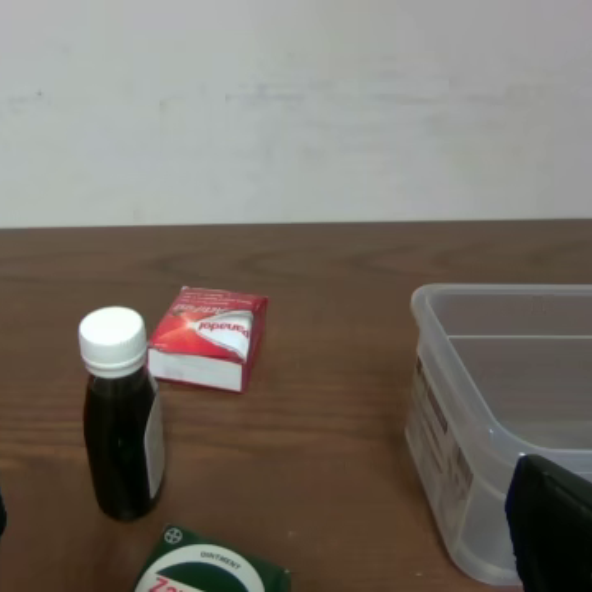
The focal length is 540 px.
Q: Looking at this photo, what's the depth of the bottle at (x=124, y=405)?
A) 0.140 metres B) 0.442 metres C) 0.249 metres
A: C
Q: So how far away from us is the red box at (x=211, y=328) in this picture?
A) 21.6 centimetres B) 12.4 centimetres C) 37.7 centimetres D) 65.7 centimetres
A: C
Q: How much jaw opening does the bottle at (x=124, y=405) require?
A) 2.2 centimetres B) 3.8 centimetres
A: B
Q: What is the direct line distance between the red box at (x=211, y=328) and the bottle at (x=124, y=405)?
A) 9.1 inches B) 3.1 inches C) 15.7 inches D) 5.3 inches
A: D
